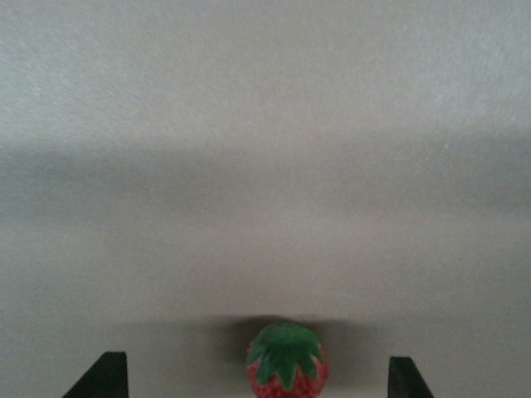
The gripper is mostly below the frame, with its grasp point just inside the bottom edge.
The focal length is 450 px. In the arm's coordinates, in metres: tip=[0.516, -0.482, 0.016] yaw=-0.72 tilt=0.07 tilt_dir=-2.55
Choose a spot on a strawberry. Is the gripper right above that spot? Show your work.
Strawberry: pixel (286, 356)
Where the gripper would land: (258, 380)
Error right in the image ~ 0.011 m
Error up in the image ~ 0.012 m
Image right, in the arm's axes = (cos(yaw), sin(yaw)) = (cos(-0.72), sin(-0.72)) = (0.752, -0.659)
Image up, in the arm's axes = (-sin(yaw), cos(yaw)) = (0.659, 0.752)
Move = error right * image right + error up * image up = 0.011 * (0.752, -0.659) + 0.012 * (0.659, 0.752) = (0.016, 0.002) m
New position = tip + move = (0.516, -0.482) + (0.016, 0.002) = (0.532, -0.480) m
Length of the move = sqrt(0.016**2 + 0.002**2) = 0.016 m
Lined up (within 0.02 m)? 0.016 < 0.02, so yes
